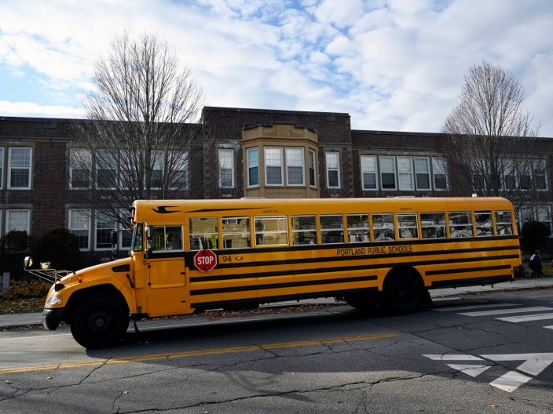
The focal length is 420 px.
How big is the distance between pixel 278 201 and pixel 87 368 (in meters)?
5.04

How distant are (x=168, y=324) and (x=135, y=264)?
126 inches

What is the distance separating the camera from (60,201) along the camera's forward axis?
2206 centimetres

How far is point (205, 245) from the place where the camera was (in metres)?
8.81

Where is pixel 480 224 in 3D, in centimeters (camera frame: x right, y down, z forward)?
(549, 48, 1122)

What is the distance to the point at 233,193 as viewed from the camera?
22.7m

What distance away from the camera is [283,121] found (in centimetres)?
2398

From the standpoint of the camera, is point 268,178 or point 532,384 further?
point 268,178

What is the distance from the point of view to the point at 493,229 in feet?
37.1

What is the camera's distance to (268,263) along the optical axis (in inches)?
360

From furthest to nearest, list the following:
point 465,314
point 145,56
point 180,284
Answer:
point 145,56 → point 465,314 → point 180,284

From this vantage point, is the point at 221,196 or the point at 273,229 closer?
the point at 273,229

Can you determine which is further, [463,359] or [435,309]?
[435,309]

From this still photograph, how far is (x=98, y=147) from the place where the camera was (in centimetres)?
1474

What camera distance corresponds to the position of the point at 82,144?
50.6ft

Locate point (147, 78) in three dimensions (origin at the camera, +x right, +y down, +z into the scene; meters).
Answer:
(-4.55, -4.55, 14.69)

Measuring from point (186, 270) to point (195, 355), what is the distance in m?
2.00

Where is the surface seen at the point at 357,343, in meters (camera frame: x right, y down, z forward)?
(1.46, 2.46, 7.47)

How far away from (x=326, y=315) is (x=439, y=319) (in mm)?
2803

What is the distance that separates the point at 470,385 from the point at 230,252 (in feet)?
17.1

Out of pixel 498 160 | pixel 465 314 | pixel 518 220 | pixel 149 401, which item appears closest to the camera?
pixel 149 401

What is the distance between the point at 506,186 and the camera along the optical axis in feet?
67.5

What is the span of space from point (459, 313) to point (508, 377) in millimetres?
5045
